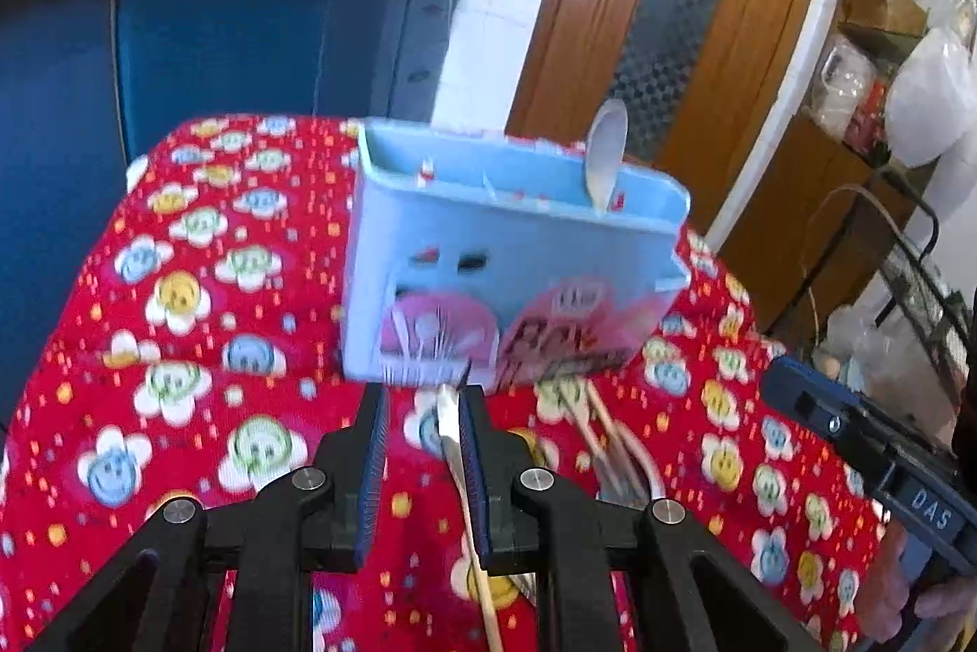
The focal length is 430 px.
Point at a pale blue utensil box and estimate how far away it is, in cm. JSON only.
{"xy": [473, 234], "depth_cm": 16.2}
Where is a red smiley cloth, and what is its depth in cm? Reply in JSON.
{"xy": [191, 369], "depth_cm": 19.1}
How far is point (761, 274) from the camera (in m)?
1.056
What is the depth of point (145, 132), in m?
0.495
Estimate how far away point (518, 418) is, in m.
0.211
